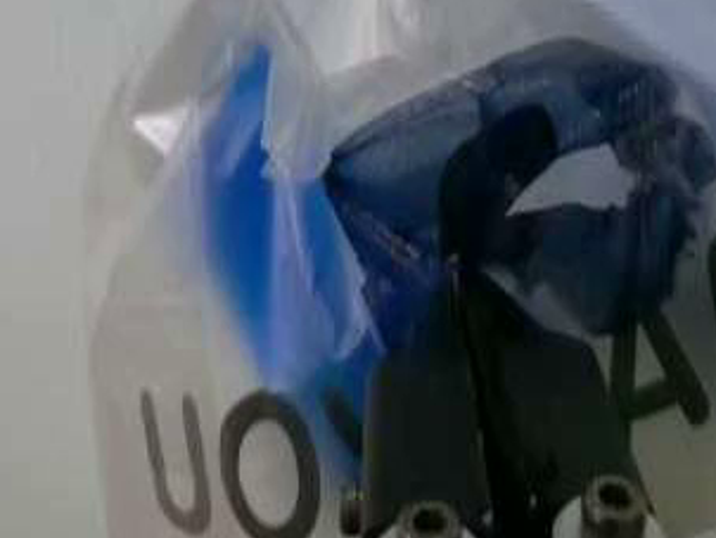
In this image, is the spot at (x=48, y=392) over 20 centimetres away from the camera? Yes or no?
Yes
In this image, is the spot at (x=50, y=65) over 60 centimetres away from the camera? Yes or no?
No
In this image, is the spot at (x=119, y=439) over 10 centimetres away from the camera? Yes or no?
Yes
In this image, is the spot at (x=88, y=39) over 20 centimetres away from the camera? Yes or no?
Yes
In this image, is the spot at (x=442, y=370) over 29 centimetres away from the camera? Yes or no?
No
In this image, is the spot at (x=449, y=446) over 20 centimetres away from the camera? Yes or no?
No
